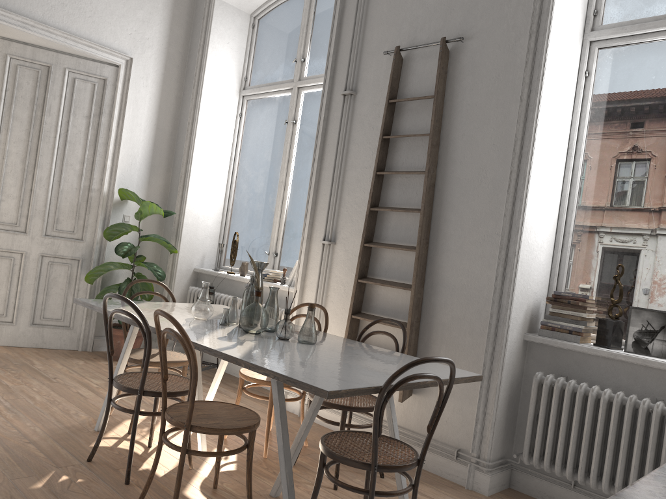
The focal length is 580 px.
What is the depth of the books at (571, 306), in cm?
347.4
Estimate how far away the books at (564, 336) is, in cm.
347.2
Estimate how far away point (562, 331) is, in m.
3.458
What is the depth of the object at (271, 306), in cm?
328.9
